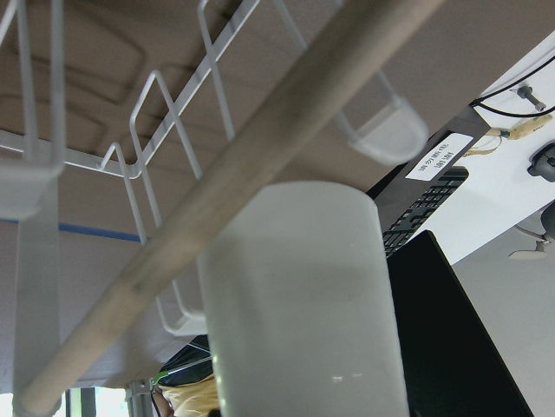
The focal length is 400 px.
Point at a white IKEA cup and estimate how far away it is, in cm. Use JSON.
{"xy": [301, 323], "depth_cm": 11.1}
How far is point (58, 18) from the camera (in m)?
0.213
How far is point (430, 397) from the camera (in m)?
0.458
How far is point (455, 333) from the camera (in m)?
0.442
